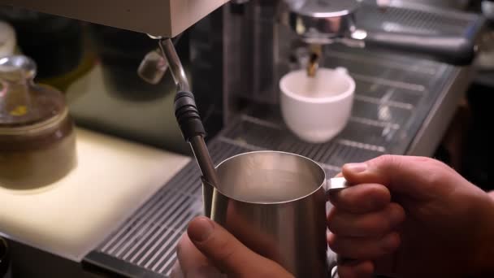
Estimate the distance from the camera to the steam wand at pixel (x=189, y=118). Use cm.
70.8

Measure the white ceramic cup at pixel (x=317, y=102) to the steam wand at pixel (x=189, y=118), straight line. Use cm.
27.8

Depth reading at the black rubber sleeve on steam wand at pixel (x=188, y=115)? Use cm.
70.9

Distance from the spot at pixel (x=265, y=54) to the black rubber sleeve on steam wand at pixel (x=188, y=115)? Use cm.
37.8

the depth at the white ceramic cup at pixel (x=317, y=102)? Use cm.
96.2

